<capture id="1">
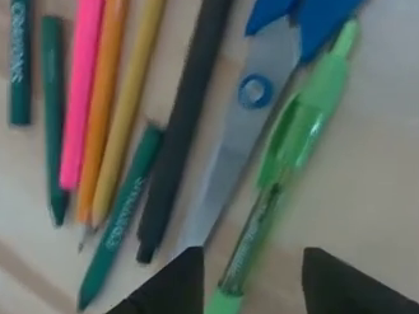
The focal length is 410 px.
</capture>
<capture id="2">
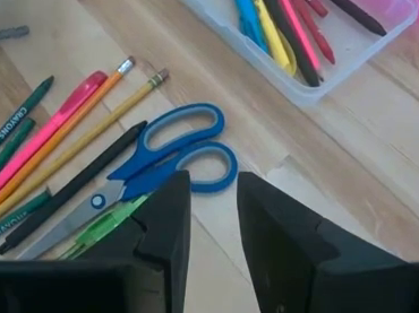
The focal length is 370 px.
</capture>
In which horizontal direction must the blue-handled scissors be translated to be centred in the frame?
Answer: right
